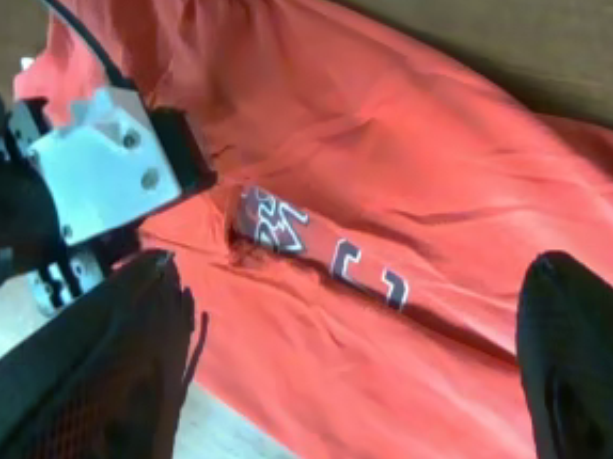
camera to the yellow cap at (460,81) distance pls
no yellow cap in view

